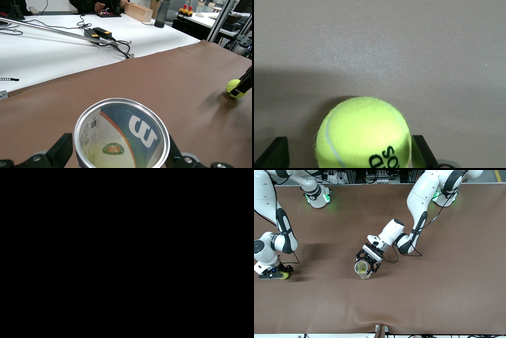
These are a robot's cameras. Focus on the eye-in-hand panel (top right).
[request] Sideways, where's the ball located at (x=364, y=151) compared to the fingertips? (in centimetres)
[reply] right 1.0 cm
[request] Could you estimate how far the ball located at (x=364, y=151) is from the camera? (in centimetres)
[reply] approximately 12.8 cm
